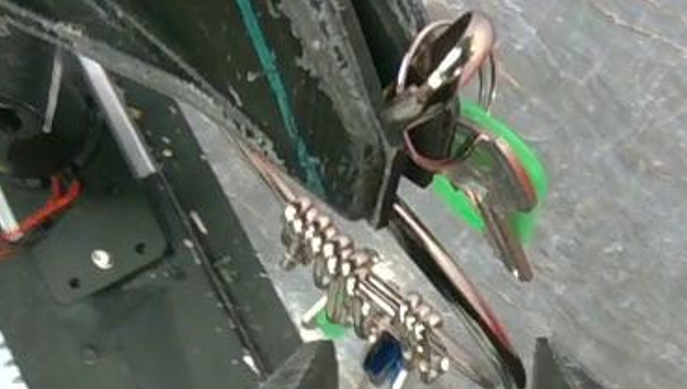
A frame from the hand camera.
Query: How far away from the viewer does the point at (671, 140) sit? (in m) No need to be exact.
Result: about 0.46 meters
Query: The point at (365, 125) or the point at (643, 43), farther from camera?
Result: the point at (643, 43)
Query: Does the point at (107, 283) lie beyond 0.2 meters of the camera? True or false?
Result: true
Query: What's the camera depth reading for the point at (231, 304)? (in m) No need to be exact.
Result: about 0.46 meters
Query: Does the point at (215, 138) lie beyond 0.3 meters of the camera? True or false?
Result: true
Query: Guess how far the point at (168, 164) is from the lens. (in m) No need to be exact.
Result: about 0.50 meters
